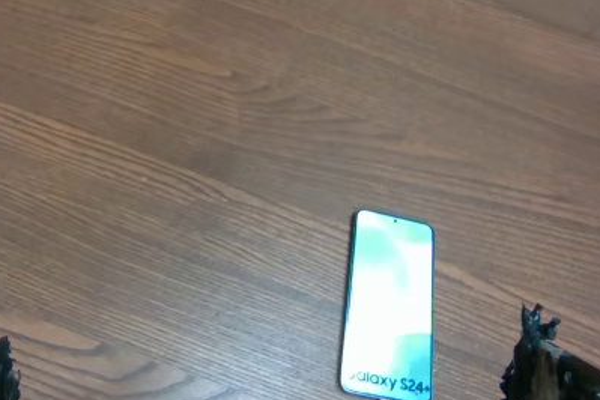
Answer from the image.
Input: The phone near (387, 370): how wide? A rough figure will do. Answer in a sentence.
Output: In reality, the phone near (387, 370) is 3 in wide.
